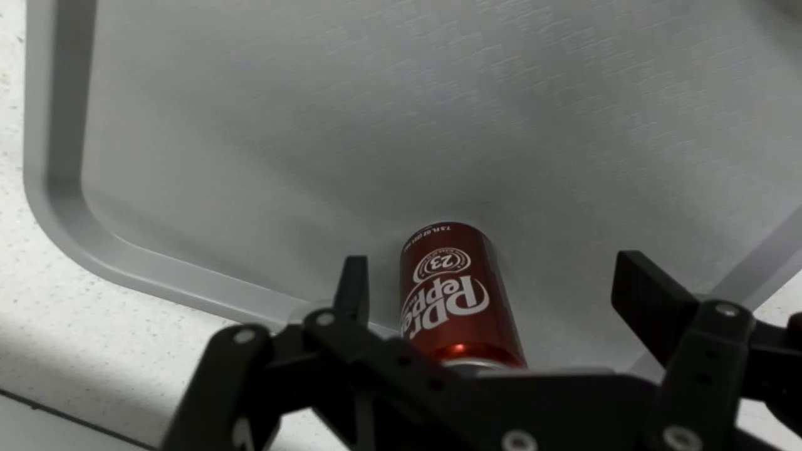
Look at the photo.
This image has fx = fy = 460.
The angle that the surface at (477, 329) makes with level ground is 88 degrees.
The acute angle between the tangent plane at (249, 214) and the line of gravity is 90 degrees.
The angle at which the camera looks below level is 59 degrees.
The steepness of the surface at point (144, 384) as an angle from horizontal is 0 degrees.
